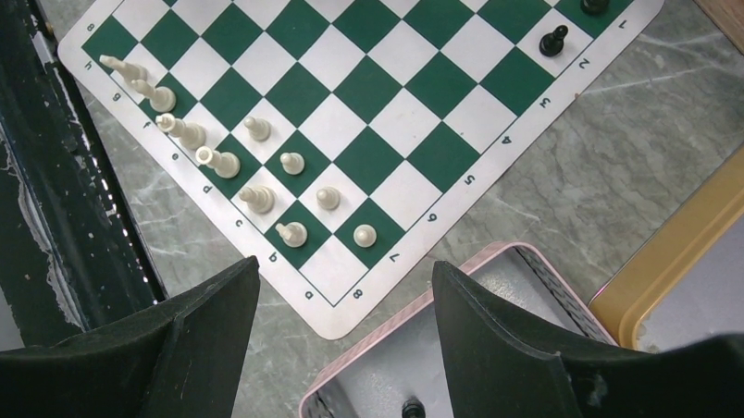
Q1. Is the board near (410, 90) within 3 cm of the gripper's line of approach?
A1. nope

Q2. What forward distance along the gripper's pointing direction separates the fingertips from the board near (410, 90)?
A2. About 17.5 cm, forward only.

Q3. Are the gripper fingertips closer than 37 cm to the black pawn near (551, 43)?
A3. yep

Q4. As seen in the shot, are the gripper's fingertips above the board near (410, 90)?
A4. Nope.

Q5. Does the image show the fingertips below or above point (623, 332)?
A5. In the image, the fingertips are above point (623, 332).

